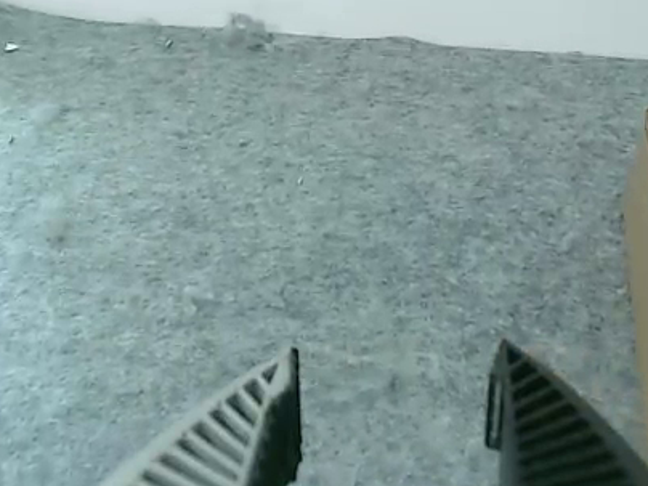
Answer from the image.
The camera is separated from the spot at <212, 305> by 35.0cm.
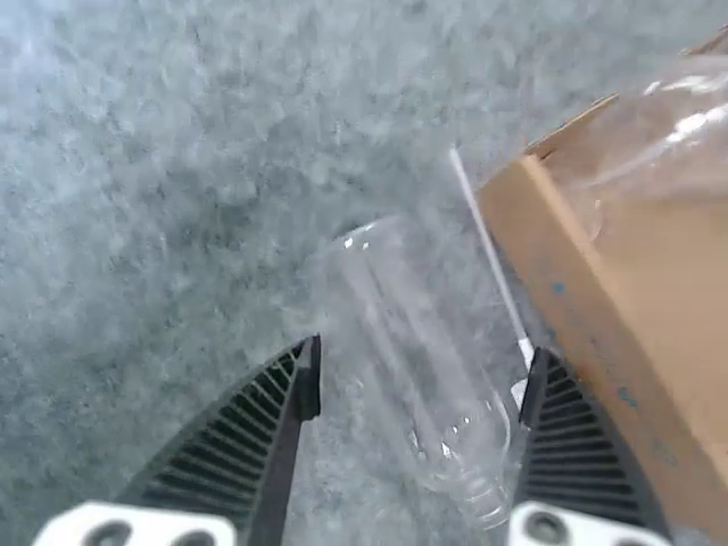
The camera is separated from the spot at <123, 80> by 23.4cm.
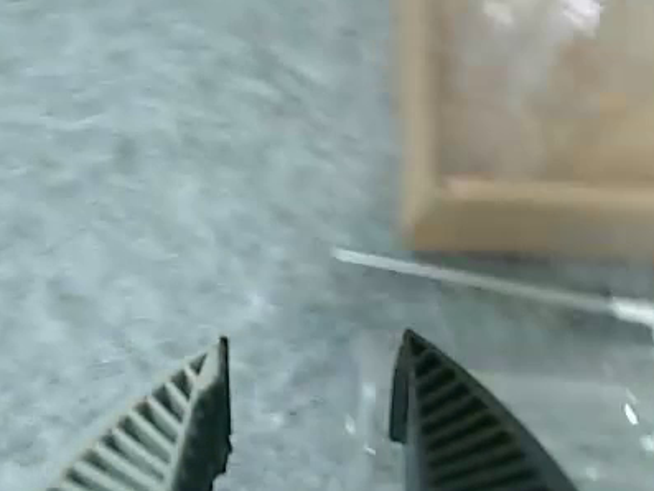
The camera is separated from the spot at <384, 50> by 23.8cm.
